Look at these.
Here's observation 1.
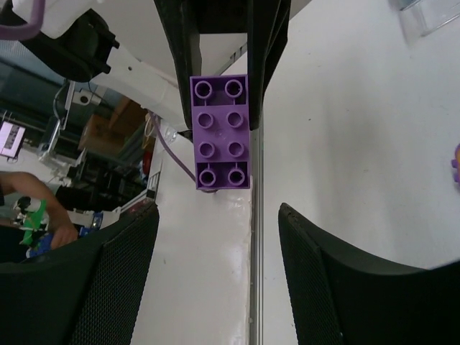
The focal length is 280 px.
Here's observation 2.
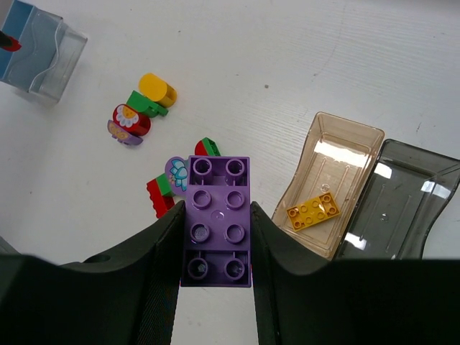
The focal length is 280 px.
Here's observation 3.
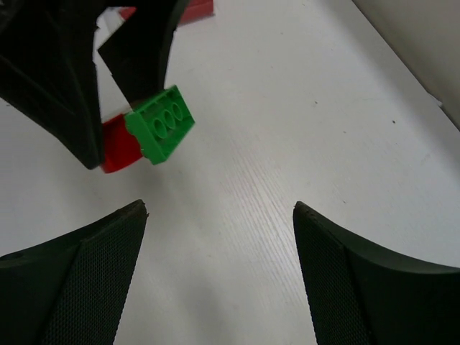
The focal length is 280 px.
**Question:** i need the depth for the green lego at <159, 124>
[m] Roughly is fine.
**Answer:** About 0.17 m

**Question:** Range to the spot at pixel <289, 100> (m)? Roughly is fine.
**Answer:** About 0.42 m

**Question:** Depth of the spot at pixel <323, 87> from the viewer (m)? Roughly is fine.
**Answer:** About 0.43 m

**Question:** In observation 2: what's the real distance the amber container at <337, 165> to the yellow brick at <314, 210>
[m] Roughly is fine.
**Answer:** About 0.07 m

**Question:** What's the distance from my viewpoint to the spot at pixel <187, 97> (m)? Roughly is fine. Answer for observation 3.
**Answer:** About 0.42 m

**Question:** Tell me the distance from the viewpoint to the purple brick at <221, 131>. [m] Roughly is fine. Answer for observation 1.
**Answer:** About 0.16 m

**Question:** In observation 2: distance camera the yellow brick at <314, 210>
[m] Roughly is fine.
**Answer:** About 0.37 m

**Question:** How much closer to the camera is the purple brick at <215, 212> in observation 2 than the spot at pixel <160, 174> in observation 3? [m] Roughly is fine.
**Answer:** 0.24 m

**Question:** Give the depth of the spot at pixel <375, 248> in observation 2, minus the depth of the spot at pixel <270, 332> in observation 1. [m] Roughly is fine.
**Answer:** -0.08 m

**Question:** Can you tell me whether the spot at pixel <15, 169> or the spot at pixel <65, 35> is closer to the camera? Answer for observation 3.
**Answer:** The spot at pixel <65, 35>

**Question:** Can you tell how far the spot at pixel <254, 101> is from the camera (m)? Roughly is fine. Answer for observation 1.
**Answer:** About 0.16 m

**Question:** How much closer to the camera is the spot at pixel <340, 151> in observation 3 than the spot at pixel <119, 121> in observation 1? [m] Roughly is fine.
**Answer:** 3.72 m

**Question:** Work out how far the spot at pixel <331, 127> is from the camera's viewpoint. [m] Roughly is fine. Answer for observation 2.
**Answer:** About 0.37 m

